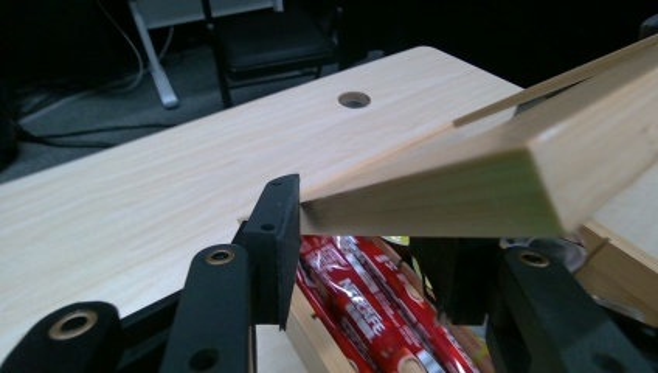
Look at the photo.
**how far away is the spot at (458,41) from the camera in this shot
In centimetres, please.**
139.1 cm, roughly.

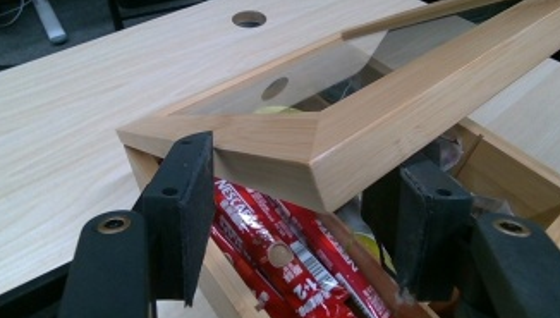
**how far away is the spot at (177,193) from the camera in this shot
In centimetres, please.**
7.3 cm, roughly.

